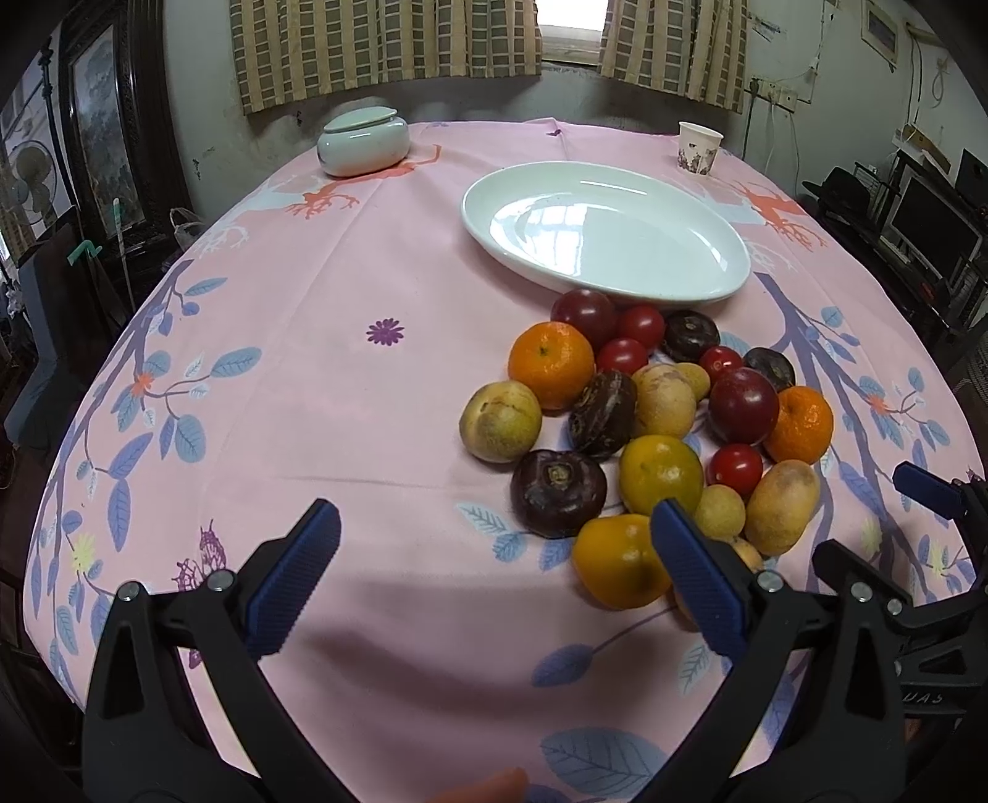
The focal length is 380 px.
Q: What gripper opening do I need for the tan fruit located at (502, 416)?
A: 3.4cm
B: 4.8cm
C: 2.4cm
A: A
Q: For the log: distance between the tan fruit located at (502, 416) and the paper cup located at (698, 143)?
A: 80.1cm
B: 54.8cm
A: B
Q: Which one's further back, the tan fruit located at (502, 416) or the paper cup?
A: the paper cup
B: the tan fruit
A: A
Q: What's the range from the camera to the white oval plate?
A: 14.8cm
B: 3.1cm
C: 32.1cm
D: 6.8cm
A: C
